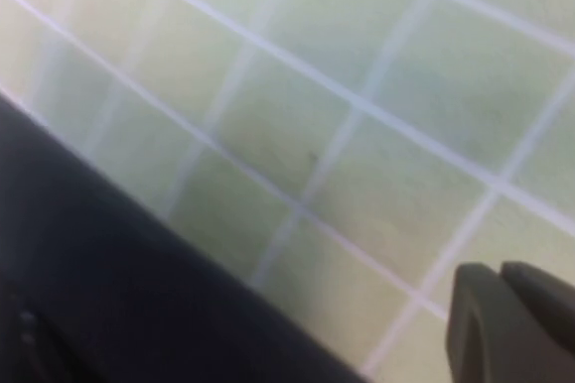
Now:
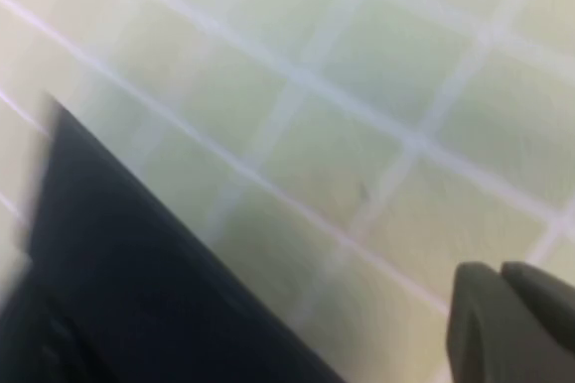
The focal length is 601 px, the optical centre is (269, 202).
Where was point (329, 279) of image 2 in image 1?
[281, 244]
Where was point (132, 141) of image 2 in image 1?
[95, 110]
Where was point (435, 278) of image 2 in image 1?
[379, 241]
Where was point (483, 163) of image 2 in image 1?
[424, 124]
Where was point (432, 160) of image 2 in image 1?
[375, 122]
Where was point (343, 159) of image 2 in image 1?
[291, 123]
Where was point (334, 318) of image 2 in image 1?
[286, 282]
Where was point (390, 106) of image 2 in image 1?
[335, 68]
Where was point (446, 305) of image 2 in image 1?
[390, 268]
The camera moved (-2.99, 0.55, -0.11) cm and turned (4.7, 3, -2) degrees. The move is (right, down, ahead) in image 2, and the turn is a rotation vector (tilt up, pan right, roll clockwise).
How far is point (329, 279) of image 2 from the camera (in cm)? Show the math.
In image 1: (281, 244)
Lens distortion: small
Corrected for the turn = (281, 244) rotated by (-4.7, -3, 2) degrees = (247, 294)
Shift in x = 247 - 329 = -82 px
Pixels from centre = 247 - 269 = -22 px
Depth = (focal length × move right - pixels from centre × move ahead) / shift = (601 × (-2.99) - (-22) × (-0.11)) / (-82) = (-1796.99 - 2.42) / (-82) = -1799.41 / (-82) = 21.9 cm
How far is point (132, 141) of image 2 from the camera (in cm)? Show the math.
In image 1: (95, 110)
Lens distortion: small
Corrected for the turn = (95, 110) rotated by (-4.7, -3, 2) degrees = (65, 152)
Shift in x = 65 - 132 = -67 px
Pixels from centre = 65 - 269 = -204 px
Depth = (focal length × move right - pixels from centre × move ahead) / shift = (601 × (-2.99) - (-204) × (-0.11)) / (-67) = (-1796.99 - 22.44) / (-67) = -1819.43 / (-67) = 27.2 cm
